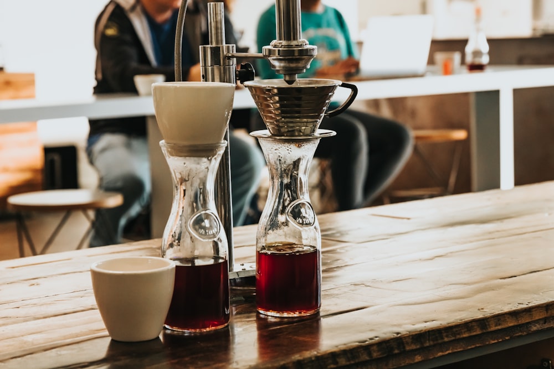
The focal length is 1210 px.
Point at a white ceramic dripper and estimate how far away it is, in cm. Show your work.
Position in the image: (193, 110)
Edge pixels: (155, 110), (231, 109)
Span in pixels = √((231 − 155)² + (110 − 109)²) = 76 px
Real span ≈ 8.9 cm
Distance from the camera = focal length × real span ÷ span in pixels = 1210 × 8.9 ÷ 76 = 141.7 cm
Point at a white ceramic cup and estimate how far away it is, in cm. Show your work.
Position in the image: (133, 295)
Edge pixels: (132, 341), (136, 256)
Span in pixels = √((136 − 132)² + (341 − 256)²) = 85 px
Real span ≈ 9.8 cm
Distance from the camera = focal length × real span ÷ span in pixels = 1210 × 9.8 ÷ 85 = 139.5 cm
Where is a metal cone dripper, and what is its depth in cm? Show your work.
Position in the image: (296, 104)
Edge pixels: (256, 106), (353, 100)
Span in pixels = √((353 − 256)² + (106 − 100)²) = 97 px
Real span ≈ 11.5 cm
Distance from the camera = focal length × real span ÷ span in pixels = 1210 × 11.5 ÷ 97 = 143.5 cm
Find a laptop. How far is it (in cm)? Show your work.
Position in the image: (395, 46)
Edge pixels: (354, 77), (432, 23)
Span in pixels = √((432 − 354)² + (77 − 23)²) = 95 px
Real span ≈ 32.0 cm
Distance from the camera = focal length × real span ÷ span in pixels = 1210 × 32.0 ÷ 95 = 407.6 cm
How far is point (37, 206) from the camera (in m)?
3.477
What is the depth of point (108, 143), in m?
3.737
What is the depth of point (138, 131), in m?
3.801
